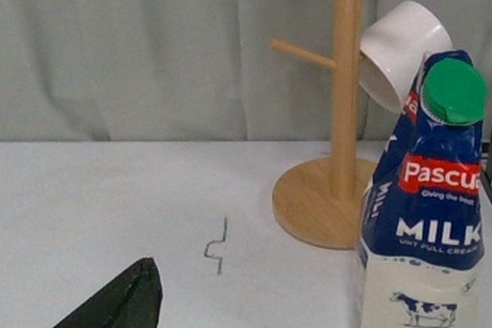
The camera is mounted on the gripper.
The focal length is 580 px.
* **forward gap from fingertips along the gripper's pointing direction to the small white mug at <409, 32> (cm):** 36.8
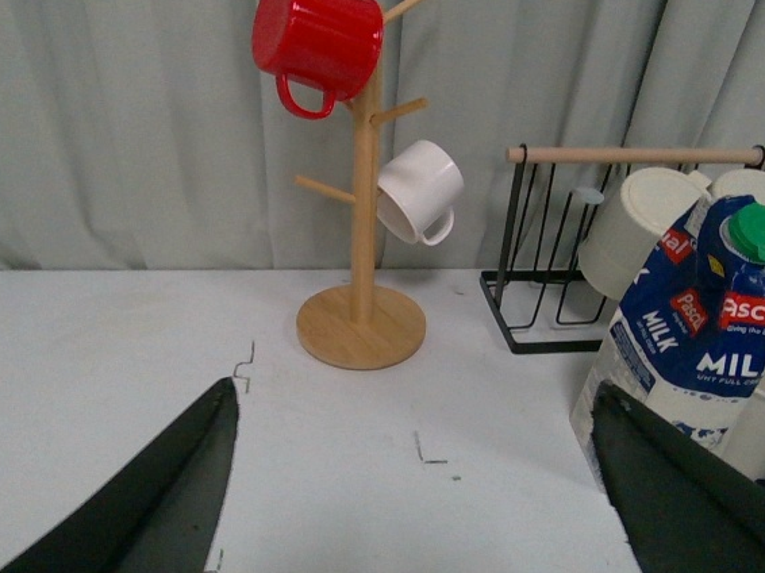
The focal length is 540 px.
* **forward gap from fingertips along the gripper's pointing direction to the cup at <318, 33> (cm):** 29.4
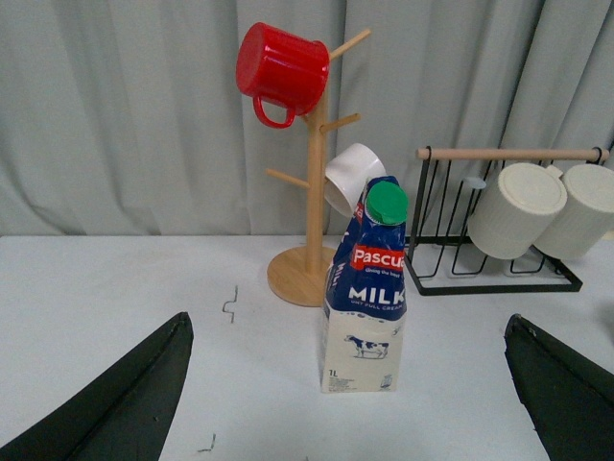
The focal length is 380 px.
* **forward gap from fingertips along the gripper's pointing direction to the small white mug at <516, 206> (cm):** 29.6
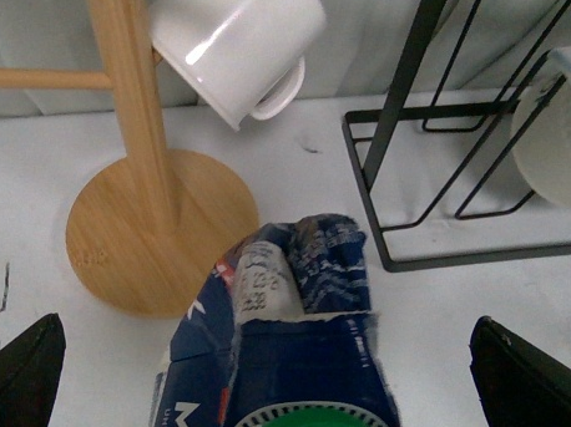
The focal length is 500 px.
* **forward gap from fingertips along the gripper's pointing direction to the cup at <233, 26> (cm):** 14.2
